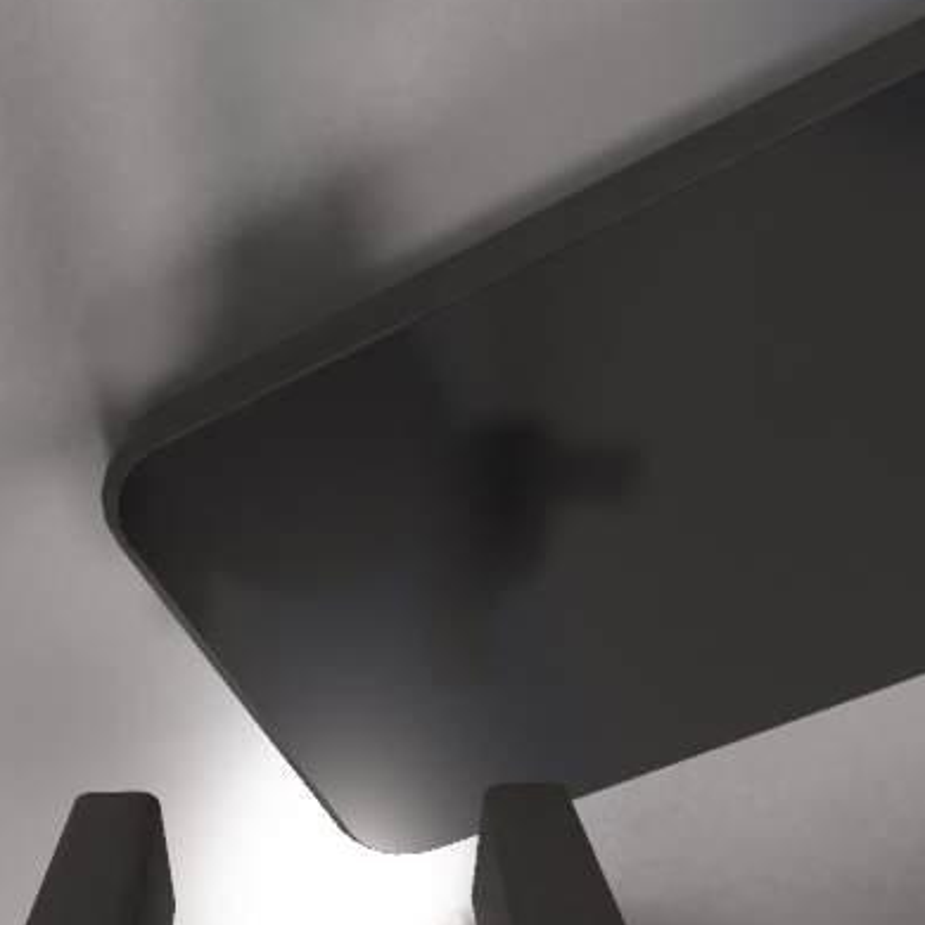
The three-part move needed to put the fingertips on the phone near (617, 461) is 0.031 meters right, 0.038 meters up and 0.018 meters forward.
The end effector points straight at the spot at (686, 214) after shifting 0.033 meters right and 0.063 meters up.
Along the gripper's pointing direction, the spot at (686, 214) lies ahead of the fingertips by 0.018 meters.
